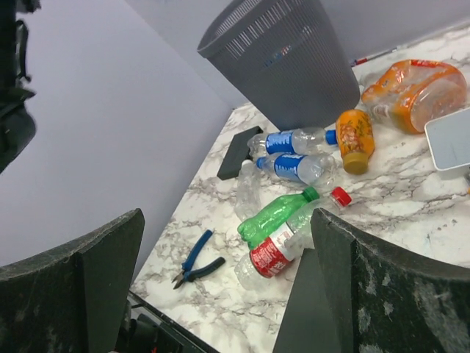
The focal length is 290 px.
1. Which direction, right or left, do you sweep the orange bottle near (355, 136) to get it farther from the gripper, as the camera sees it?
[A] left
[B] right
B
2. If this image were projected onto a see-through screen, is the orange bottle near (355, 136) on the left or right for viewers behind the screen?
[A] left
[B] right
A
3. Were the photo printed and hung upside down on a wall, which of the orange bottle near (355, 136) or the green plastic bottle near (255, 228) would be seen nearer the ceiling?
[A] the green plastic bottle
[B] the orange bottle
A
